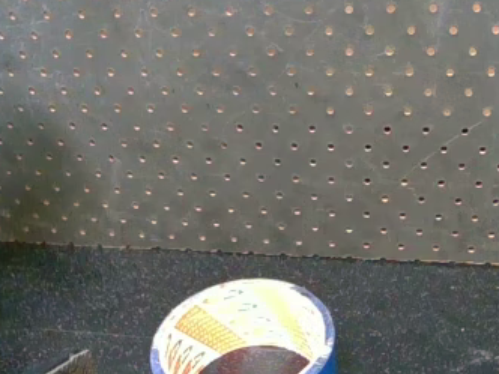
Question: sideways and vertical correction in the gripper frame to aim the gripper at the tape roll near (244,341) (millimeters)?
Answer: left: 52 / down: 144

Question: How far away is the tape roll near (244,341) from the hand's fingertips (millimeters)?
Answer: 216

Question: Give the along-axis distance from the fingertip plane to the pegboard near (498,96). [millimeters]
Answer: 238

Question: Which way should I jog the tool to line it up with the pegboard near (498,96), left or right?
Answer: right

